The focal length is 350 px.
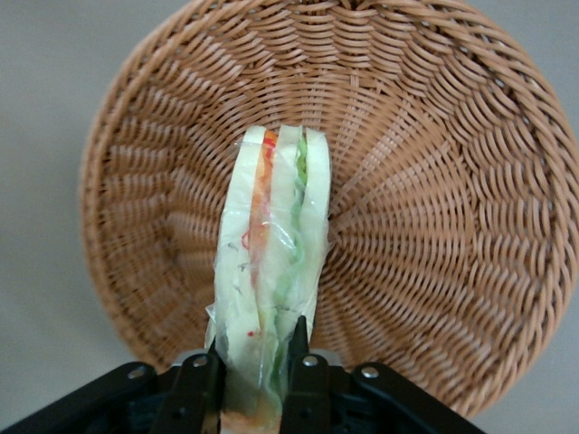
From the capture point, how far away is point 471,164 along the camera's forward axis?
0.217m

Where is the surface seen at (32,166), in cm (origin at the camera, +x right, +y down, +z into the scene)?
(-21.8, -4.6, 29.3)

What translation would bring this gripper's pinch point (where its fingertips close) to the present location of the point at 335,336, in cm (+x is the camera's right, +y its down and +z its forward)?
(4.5, 3.4, 10.0)

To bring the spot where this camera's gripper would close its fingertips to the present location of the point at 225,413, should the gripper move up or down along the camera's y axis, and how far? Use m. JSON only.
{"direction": "down", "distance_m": 0.018}

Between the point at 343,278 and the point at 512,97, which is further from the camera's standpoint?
the point at 343,278

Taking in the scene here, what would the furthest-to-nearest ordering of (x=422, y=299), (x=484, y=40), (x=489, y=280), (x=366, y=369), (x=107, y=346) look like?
1. (x=107, y=346)
2. (x=422, y=299)
3. (x=489, y=280)
4. (x=484, y=40)
5. (x=366, y=369)

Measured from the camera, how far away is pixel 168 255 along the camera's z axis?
0.269 meters

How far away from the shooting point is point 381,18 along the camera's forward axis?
182 mm

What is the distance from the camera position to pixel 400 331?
0.827 ft

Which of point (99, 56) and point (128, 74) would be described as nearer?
point (128, 74)

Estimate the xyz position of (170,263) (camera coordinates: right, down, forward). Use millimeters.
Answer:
(-93, 32, 269)

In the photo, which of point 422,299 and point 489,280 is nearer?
point 489,280

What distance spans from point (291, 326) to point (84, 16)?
0.892 feet

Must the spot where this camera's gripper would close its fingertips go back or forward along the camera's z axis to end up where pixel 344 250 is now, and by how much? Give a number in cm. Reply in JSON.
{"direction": "forward", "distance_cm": 8.5}

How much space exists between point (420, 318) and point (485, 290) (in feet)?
0.157

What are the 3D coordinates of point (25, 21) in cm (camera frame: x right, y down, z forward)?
(-20.1, -15.1, 26.5)

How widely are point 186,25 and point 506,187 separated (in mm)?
201

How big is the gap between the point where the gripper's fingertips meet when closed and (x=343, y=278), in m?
0.103

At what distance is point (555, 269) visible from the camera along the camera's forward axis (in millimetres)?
184

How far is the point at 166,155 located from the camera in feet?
0.811

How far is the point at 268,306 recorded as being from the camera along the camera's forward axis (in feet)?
0.444

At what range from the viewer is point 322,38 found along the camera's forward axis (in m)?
0.203

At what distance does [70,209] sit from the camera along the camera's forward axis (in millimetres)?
295

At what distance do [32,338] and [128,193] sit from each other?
0.703 ft

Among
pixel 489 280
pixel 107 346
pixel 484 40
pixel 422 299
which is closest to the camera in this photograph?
pixel 484 40

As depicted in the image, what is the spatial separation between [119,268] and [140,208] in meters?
0.044

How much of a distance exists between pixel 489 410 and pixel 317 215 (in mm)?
232
